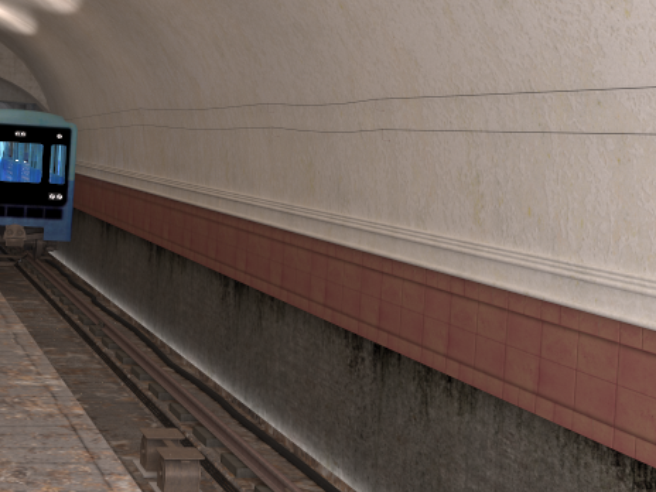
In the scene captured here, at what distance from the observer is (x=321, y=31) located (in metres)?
10.0

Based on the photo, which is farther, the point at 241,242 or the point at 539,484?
the point at 241,242

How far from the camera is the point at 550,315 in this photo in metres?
7.53

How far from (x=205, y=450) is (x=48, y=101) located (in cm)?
1650

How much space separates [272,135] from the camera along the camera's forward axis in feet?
40.2

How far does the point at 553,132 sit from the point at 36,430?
11.4 ft

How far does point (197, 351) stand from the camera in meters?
15.4

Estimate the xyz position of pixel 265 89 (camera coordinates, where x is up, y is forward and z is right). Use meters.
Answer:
(1.51, 12.05, -0.60)

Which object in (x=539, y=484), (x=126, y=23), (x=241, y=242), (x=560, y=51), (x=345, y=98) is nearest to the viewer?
(x=560, y=51)

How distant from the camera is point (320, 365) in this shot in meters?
11.3

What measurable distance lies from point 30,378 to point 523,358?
3.47 metres

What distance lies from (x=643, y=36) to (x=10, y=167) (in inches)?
712

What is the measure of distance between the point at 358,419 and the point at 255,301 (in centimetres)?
304

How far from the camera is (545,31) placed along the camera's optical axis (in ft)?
23.0

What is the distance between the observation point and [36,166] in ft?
75.1

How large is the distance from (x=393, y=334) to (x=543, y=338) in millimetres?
2161

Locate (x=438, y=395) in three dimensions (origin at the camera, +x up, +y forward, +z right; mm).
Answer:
(-1040, 9097, 766)

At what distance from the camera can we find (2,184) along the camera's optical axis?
2269 centimetres

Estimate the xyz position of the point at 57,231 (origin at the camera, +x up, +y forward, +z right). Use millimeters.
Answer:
(262, 23185, -5066)

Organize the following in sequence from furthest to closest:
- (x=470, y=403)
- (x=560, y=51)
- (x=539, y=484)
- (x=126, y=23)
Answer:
(x=126, y=23) > (x=470, y=403) > (x=539, y=484) > (x=560, y=51)

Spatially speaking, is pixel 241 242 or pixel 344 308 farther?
pixel 241 242

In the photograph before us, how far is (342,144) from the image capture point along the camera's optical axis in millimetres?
10489
